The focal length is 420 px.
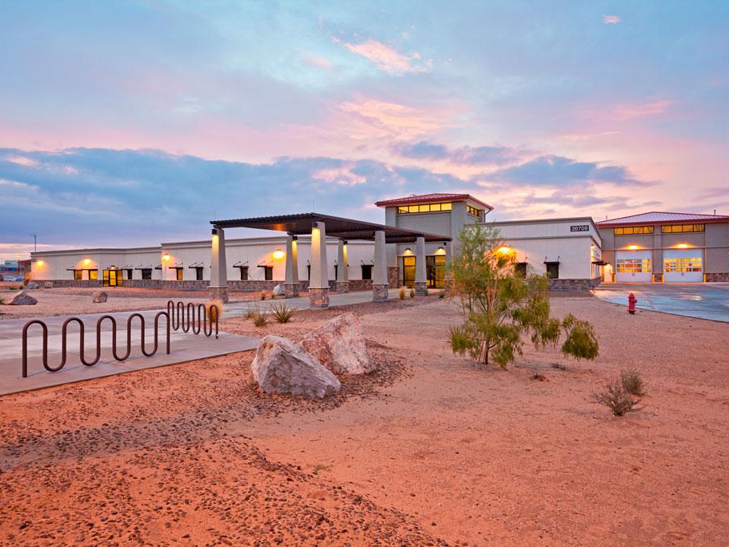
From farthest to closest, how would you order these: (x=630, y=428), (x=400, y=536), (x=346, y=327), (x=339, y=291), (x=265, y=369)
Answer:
(x=339, y=291)
(x=346, y=327)
(x=265, y=369)
(x=630, y=428)
(x=400, y=536)

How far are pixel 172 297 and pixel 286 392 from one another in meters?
26.1

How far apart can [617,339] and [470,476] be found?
10.1 meters

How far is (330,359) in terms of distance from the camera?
8298mm

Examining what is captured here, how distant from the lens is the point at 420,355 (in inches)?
403

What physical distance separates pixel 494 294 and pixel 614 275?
49.1 m

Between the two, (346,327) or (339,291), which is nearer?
(346,327)

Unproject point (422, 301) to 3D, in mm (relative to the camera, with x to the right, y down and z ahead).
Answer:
(3486, 1719, 25828)

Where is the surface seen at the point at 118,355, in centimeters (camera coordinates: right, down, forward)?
(-513, 172, 879)

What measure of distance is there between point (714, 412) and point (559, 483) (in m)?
3.91

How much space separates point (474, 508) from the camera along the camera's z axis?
3820mm

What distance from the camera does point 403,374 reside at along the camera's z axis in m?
8.51

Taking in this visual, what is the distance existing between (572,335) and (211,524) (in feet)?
25.9

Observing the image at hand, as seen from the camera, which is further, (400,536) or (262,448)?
(262,448)

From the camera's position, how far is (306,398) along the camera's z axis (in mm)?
6756

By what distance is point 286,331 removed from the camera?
13243mm

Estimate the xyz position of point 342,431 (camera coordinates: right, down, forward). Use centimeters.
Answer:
(-30, 207, 556)

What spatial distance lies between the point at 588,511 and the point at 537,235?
3388cm

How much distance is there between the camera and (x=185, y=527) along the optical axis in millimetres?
3205

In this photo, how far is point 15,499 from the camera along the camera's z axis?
11.4 feet

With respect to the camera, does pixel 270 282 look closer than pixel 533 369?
No

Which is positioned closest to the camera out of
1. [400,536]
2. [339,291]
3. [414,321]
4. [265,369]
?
[400,536]

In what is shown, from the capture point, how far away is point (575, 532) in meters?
3.49
